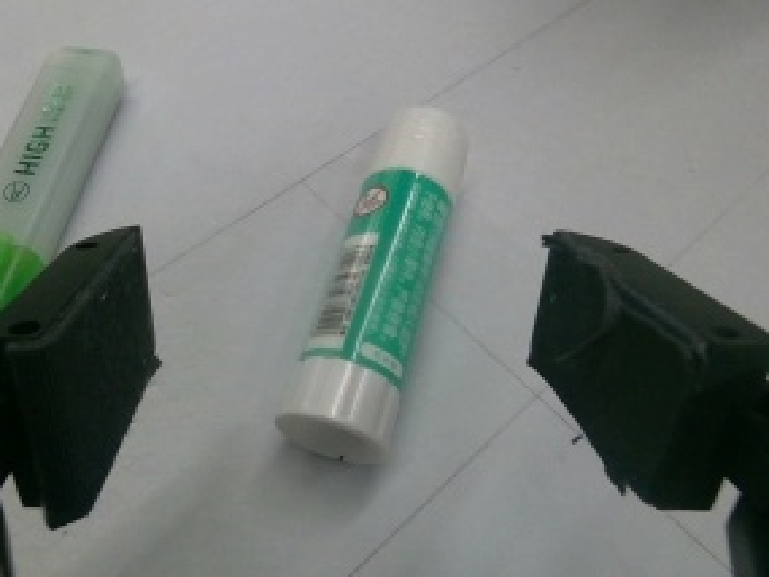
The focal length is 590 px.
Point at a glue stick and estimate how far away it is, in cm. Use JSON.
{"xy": [341, 405], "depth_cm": 11.9}
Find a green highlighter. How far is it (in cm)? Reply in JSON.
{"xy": [1, 252], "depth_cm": 14.8}
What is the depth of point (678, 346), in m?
0.072
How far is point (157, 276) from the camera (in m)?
0.162
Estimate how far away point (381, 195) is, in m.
0.146
